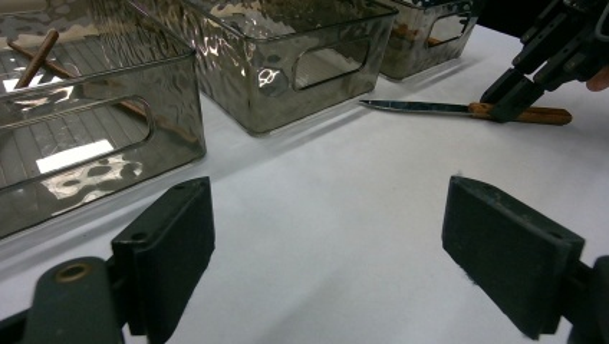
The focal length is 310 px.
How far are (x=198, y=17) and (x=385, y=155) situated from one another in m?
0.176

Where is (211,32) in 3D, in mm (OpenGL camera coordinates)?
(-67, 101, -224)

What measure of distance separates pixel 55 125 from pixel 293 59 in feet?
0.538

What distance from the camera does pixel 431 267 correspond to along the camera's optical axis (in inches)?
6.86

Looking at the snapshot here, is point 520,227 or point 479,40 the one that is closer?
point 520,227

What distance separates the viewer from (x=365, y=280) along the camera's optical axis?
0.540 feet

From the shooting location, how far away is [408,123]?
0.926ft

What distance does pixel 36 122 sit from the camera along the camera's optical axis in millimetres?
139

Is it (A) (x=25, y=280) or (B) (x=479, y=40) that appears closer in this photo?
(A) (x=25, y=280)

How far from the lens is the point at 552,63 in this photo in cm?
24.9

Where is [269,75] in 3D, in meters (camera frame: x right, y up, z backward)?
(-0.024, 0.066, -0.212)

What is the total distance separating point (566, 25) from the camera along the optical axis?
0.260 m

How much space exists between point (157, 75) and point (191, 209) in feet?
0.372

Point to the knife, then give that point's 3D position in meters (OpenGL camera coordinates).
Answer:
(415, 108), at (0.105, 0.061, -0.295)

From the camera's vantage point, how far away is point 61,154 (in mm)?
193

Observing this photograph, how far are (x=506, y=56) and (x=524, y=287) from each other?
0.473 meters

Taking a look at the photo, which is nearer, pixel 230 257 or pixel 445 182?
pixel 230 257

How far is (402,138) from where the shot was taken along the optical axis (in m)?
0.265
